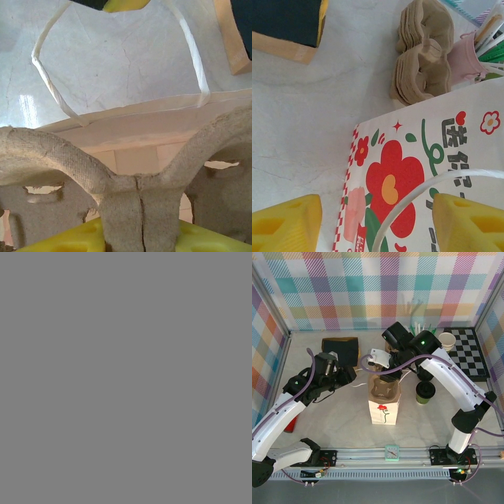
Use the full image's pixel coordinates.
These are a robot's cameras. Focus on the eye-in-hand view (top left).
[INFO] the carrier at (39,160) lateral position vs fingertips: Left: 3 centimetres.
